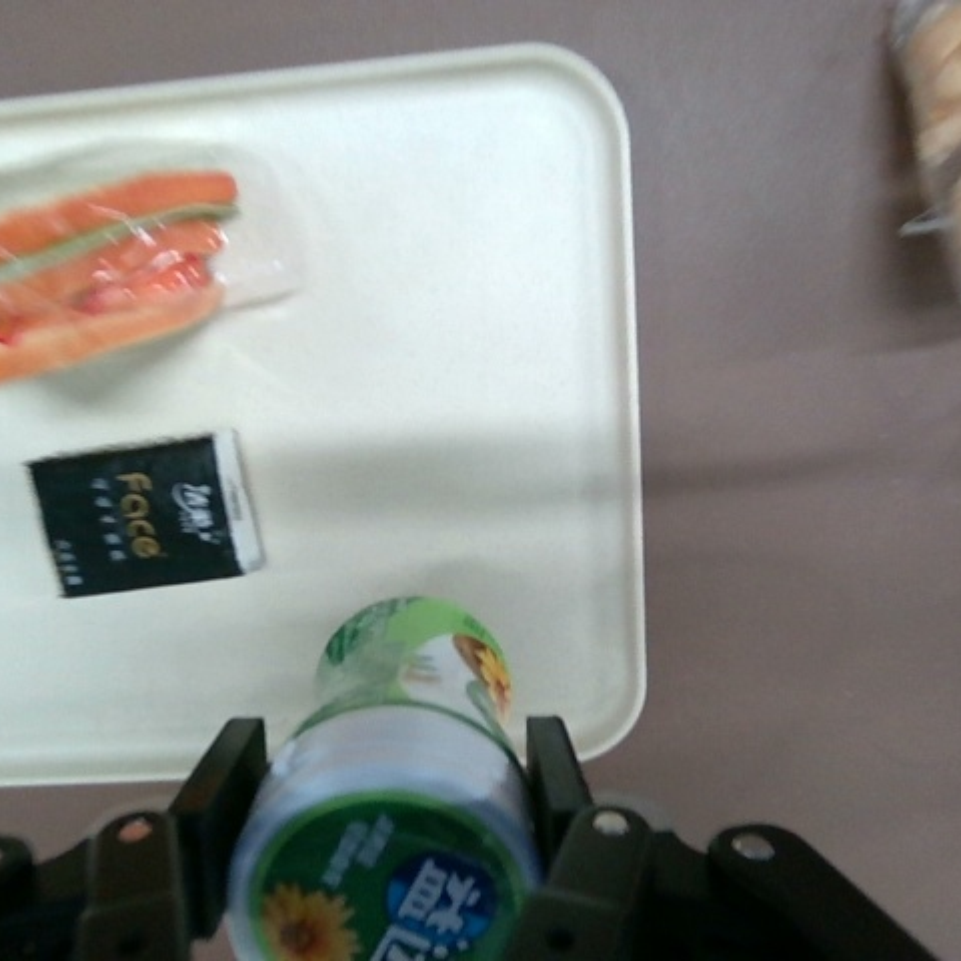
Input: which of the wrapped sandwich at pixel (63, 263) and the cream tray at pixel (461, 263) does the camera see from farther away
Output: The cream tray
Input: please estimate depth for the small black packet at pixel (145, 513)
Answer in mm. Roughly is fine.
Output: 281 millimeters
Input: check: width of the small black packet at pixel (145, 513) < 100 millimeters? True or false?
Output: True
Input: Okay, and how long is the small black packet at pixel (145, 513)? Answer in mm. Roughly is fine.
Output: 76 millimeters
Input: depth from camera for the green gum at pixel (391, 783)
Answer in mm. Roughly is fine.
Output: 119 millimeters
